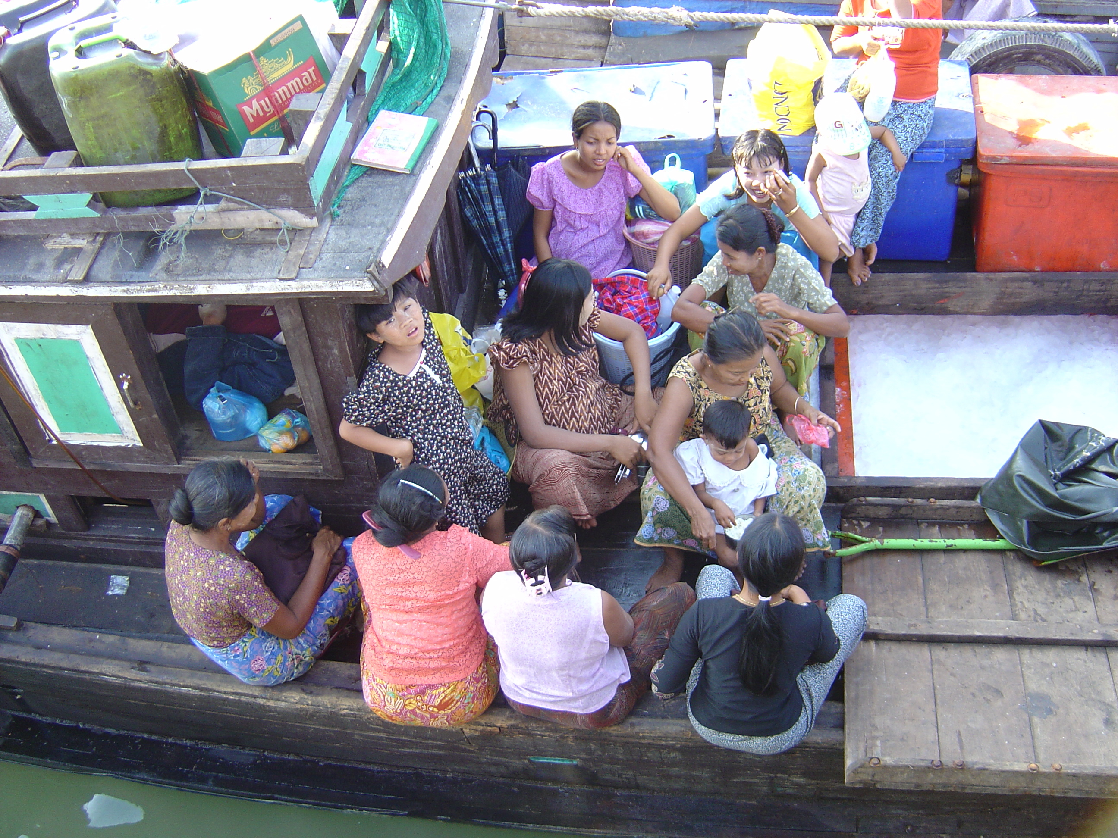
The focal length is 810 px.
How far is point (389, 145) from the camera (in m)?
3.016
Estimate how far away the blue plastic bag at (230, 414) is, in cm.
335.5
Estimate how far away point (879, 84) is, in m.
4.012
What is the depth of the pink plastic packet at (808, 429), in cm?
344.7
